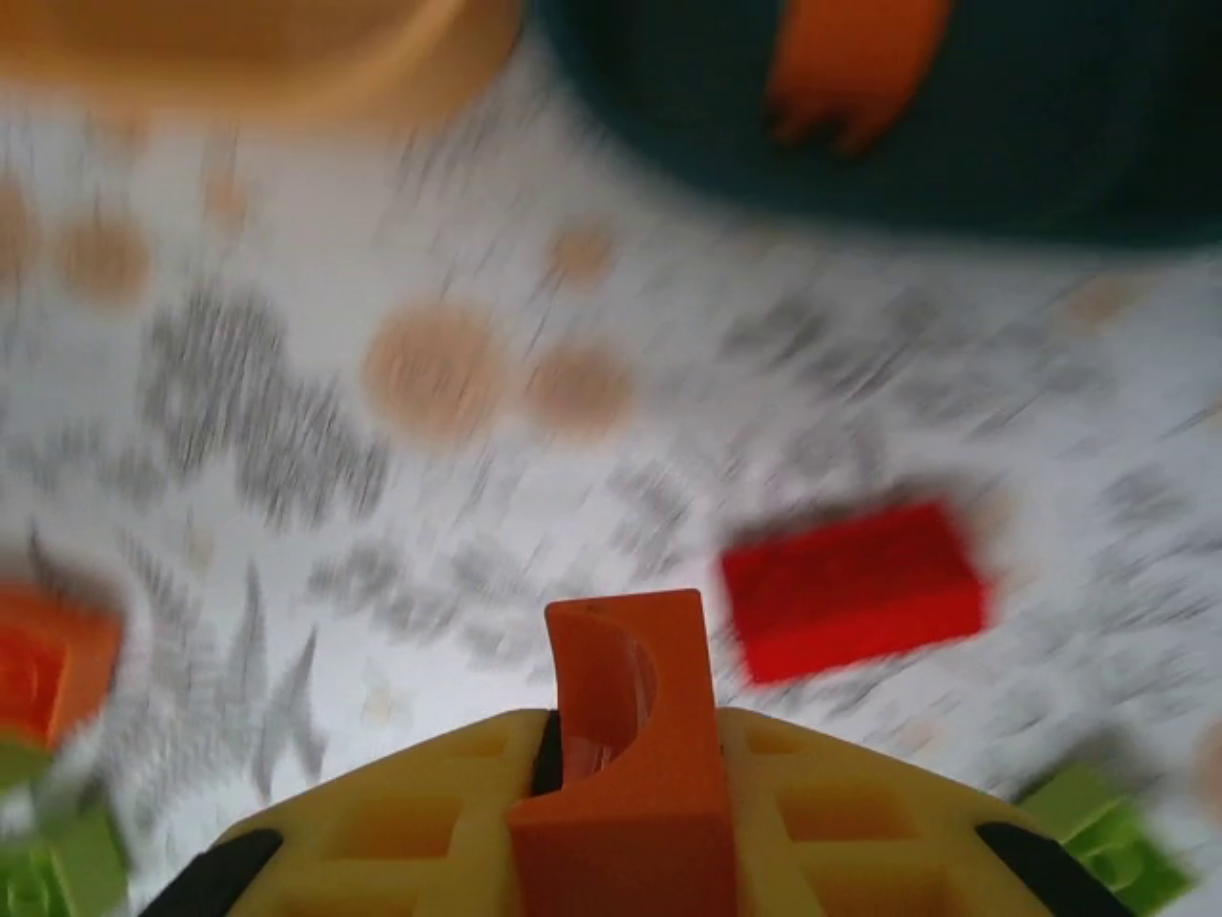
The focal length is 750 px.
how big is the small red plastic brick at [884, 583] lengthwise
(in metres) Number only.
0.059

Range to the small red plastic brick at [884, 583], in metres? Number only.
0.182

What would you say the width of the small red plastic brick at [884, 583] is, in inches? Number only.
1.4

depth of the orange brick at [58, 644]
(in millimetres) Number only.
212

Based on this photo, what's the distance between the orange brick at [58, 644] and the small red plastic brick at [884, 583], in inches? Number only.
9.0

